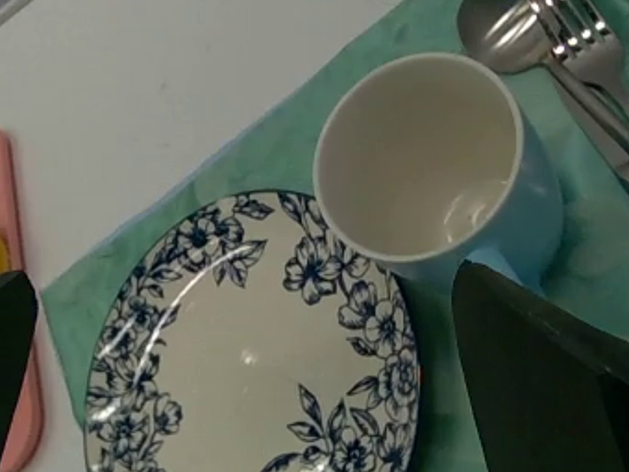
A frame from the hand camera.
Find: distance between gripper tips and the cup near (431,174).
about 188 millimetres
